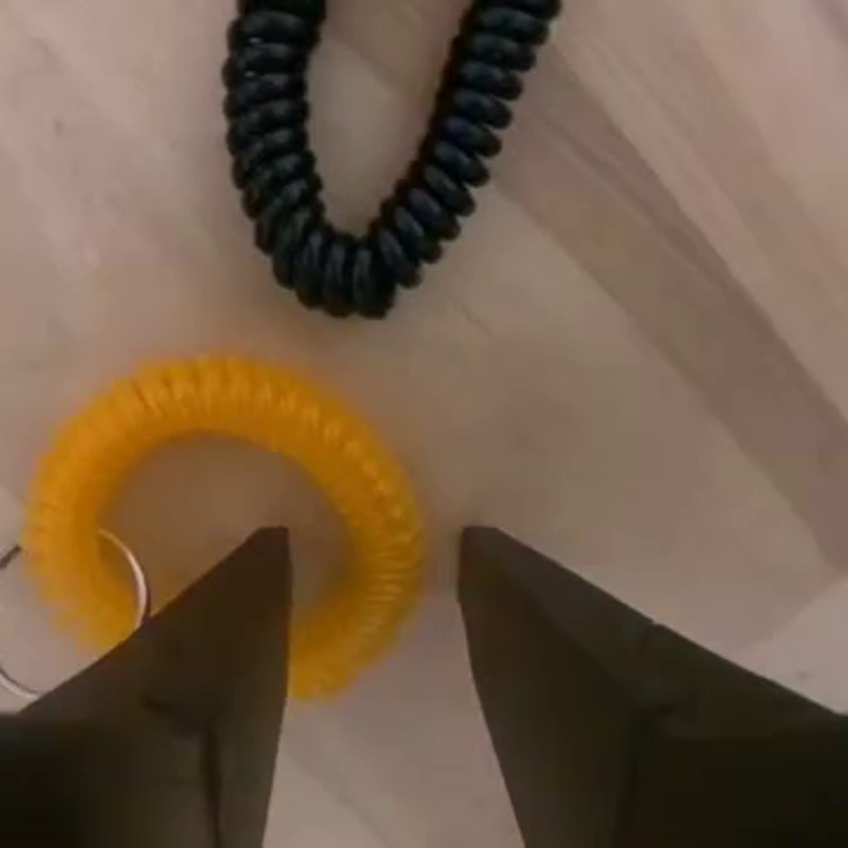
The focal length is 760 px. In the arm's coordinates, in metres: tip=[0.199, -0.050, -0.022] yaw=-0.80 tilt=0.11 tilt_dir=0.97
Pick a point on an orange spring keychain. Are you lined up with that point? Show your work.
Orange spring keychain: at (203, 509)
Going straight down, the gripper lands at: (383, 535)
Offset right in the image ≈ -0.029 m
Offset up in the image ≈ 0.000 m
Image right, in the arm's axes = (cos(yaw), sin(yaw)) = (cos(-0.80), sin(-0.80)) = (0.697, -0.717)
Image up, in the arm's axes = (-sin(yaw), cos(yaw)) = (0.717, 0.697)
Move = offset right · image right + offset up · image up = -0.029 · (0.697, -0.717) + 0.000 · (0.717, 0.697) = (-0.020, 0.021) m
Target = tip + move = (0.199, -0.050) + (-0.020, 0.021) = (0.179, -0.029) m
Length of the move = √((-0.020)² + 0.021²) = 0.029 m
Lined up (within 0.02 m)? 0.029 ≥ 0.02, so no
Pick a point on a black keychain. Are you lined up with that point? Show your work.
Black keychain: at (378, 142)
Going straight down, the gripper lands at: (383, 535)
Offset right in the image ≈ -0.002 m
Offset up in the image ≈ 0.057 m
Image right, in the arm's axes = (cos(yaw), sin(yaw)) = (cos(-0.80), sin(-0.80)) = (0.697, -0.717)
Image up, in the arm's axes = (-sin(yaw), cos(yaw)) = (0.717, 0.697)
Move = offset right · image right + offset up · image up = -0.002 · (0.697, -0.717) + 0.057 · (0.717, 0.697) = (0.039, 0.041) m
Target = tip + move = (0.199, -0.050) + (0.039, 0.041) = (0.238, -0.009) m
Length of the move = √(0.039² + 0.041²) = 0.057 m
Lined up (within 0.02 m)? 0.057 ≥ 0.02, so no
